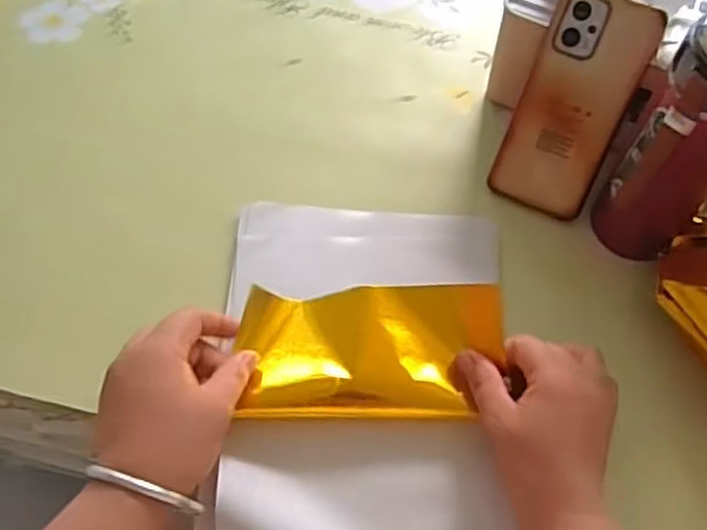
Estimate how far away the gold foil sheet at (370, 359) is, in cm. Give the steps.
Edges: (235, 348), (504, 347)
Actual size ≈ 17.5 cm
Size in pixels = √((504 - 235)² + (348 - 347)²) = 269 px
Focal length ≈ 720 px
Depth = focal length × actual size / size in pixels = 720 × 17.5 / 269 = 46.8 cm
